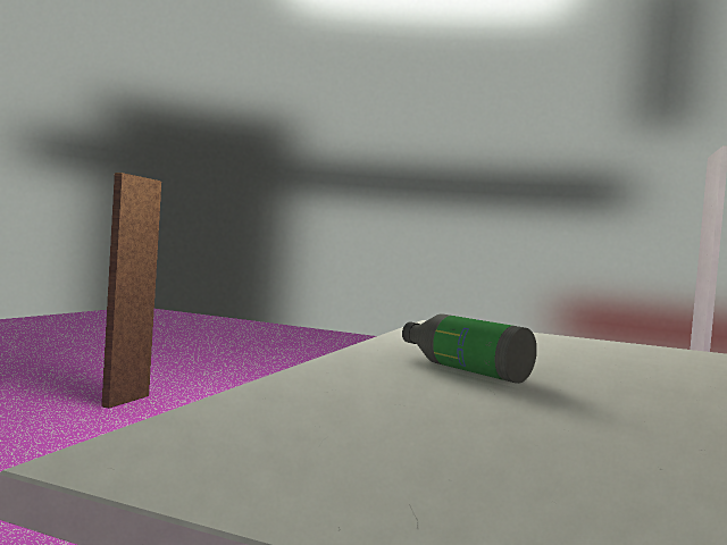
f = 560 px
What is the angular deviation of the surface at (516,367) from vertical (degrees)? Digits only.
0
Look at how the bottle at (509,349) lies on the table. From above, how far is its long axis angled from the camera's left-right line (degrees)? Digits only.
48
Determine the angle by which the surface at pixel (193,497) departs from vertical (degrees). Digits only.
90
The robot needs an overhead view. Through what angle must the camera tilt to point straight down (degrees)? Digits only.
88
